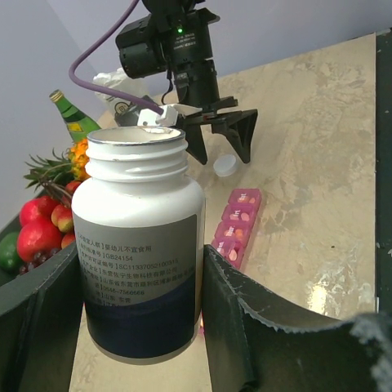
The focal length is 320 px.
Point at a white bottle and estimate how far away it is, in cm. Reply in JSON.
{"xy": [138, 245], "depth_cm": 10.2}
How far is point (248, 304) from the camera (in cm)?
8.0
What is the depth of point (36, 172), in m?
0.614
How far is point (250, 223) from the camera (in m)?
0.400
